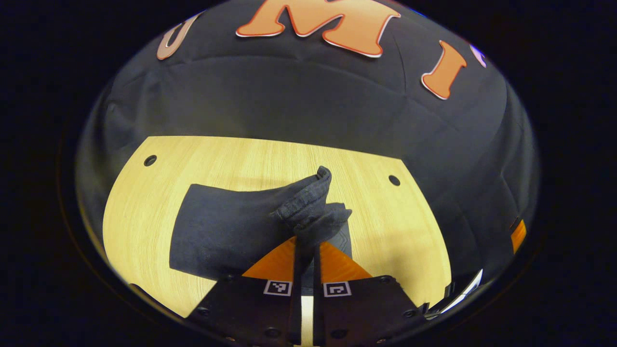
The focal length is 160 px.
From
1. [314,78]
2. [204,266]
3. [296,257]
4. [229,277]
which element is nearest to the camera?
[229,277]

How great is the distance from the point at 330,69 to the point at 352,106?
12.7 cm

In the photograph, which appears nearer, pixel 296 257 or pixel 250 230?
pixel 296 257

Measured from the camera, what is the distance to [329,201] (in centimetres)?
35.8

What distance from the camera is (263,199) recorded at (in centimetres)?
30.0

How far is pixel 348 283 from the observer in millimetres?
66

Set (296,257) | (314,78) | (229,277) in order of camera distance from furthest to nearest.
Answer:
(314,78)
(296,257)
(229,277)

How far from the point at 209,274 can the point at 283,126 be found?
0.472 metres

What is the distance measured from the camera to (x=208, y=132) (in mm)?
451

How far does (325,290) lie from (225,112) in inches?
20.67

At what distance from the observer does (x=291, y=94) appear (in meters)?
0.370

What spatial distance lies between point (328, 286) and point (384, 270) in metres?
0.293

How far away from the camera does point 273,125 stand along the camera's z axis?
451 millimetres

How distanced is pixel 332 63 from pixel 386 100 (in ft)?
0.559

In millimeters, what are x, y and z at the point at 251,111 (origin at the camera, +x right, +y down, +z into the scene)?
(-169, -226, 404)

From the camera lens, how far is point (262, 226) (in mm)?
248

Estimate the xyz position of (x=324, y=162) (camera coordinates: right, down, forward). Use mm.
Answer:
(50, -50, 456)

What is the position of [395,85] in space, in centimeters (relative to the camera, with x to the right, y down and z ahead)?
(21.1, -25.3, 26.3)

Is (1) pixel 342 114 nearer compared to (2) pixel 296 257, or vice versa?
(2) pixel 296 257

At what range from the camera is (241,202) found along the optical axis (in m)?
0.287

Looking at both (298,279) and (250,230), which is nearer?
(298,279)

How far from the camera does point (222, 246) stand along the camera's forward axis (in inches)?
8.27

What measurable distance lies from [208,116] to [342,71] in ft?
1.433
